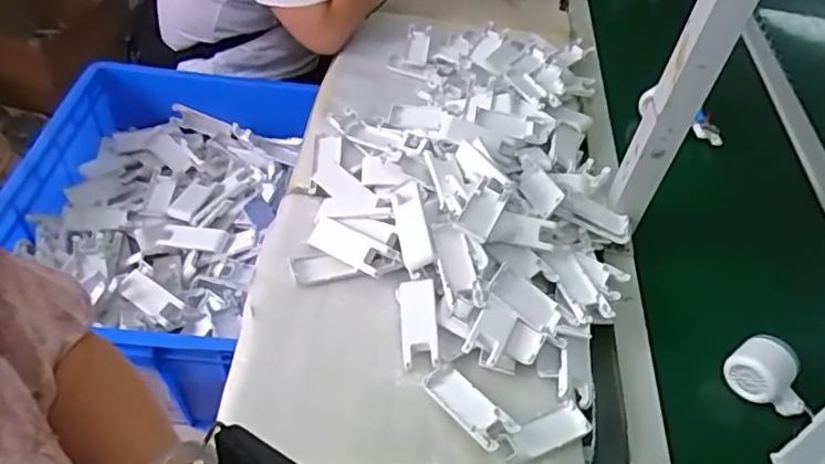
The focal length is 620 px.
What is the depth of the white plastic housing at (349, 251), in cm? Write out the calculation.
Opposite edges: (315, 225), (400, 268)
Actual size ≈ 11.1 cm
Apparent size = √((400 - 315)² + (268 - 225)²) = 95 px
Depth = focal length × actual size / apparent size = 620 × 11.1 / 95 = 72.4 cm
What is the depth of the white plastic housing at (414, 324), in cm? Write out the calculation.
Opposite edges: (424, 279), (433, 366)
Actual size ≈ 9.6 cm
Apparent size = √((433 - 424)² + (366 - 279)²) = 87 px
Depth = focal length × actual size / apparent size = 620 × 9.6 / 87 = 68.4 cm
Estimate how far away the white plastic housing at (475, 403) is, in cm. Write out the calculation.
Opposite edges: (432, 370), (502, 438)
Actual size ≈ 9.7 cm
Apparent size = √((502 - 432)² + (438 - 370)²) = 98 px
Depth = focal length × actual size / apparent size = 620 × 9.7 / 98 = 61.4 cm
